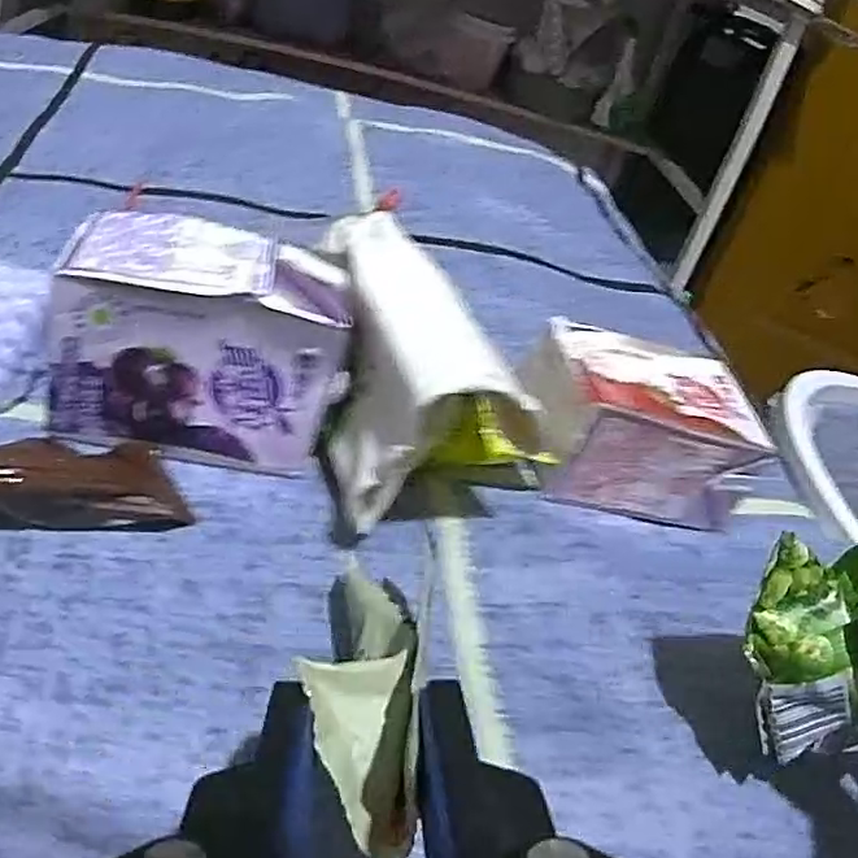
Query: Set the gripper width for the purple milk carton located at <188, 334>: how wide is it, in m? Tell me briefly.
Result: The purple milk carton located at <188, 334> measures 0.072 metres across.
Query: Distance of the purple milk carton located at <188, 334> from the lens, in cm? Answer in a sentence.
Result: The camera sees the purple milk carton located at <188, 334> at a depth of 18.2 centimetres.
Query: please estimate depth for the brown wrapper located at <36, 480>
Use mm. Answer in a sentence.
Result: From the viewpoint of this photo, the brown wrapper located at <36, 480> is 169 millimetres away.
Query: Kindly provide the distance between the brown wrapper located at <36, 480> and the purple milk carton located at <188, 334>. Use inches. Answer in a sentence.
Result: Taking depth into account, the brown wrapper located at <36, 480> and the purple milk carton located at <188, 334> are 1.9 inches apart.
